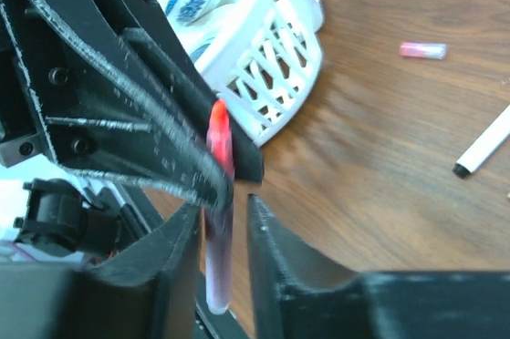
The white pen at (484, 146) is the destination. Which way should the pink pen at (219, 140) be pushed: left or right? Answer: right
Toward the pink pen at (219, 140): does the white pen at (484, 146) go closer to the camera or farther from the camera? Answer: closer
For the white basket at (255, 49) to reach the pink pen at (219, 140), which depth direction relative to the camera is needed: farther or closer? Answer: closer
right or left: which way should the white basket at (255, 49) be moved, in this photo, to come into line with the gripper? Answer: left
